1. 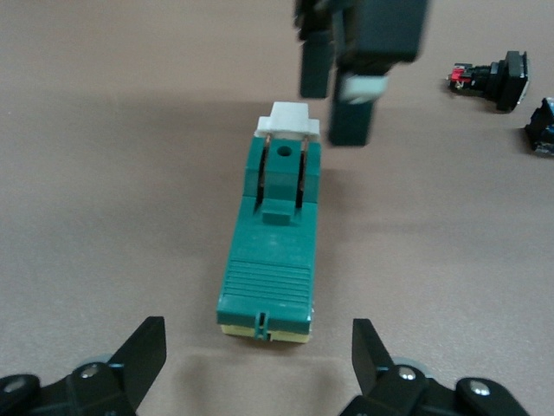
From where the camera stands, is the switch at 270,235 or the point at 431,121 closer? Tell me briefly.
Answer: The switch at 270,235, by the look of it.
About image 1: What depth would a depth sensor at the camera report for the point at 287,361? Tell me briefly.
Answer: 16 centimetres from the camera.
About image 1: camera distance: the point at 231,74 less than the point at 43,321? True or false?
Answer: False
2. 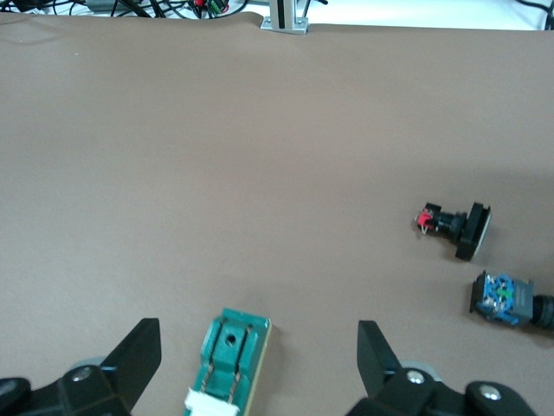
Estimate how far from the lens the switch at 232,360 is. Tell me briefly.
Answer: Roughly 26 centimetres from the viewpoint.
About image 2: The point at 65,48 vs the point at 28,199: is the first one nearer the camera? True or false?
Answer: False
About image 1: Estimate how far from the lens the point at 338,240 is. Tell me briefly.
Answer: Estimated at 21 centimetres.
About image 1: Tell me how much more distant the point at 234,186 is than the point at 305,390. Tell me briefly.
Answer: I'd say 8 centimetres.
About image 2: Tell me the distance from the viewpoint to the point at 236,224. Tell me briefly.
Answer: That's 38 centimetres.
